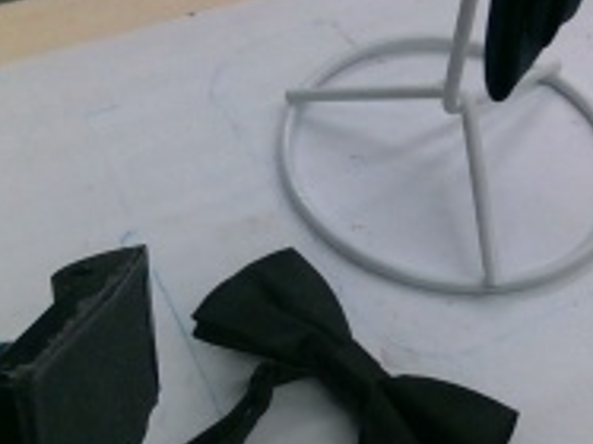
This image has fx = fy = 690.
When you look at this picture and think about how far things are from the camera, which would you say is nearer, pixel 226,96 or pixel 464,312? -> pixel 464,312
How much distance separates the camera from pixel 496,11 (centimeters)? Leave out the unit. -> 10.3
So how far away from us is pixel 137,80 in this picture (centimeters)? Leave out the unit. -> 29.6
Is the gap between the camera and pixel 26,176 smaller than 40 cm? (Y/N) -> Y.
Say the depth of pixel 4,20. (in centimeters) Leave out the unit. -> 35.2
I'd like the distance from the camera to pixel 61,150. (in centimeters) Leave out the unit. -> 27.1
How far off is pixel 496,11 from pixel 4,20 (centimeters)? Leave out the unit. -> 31.1
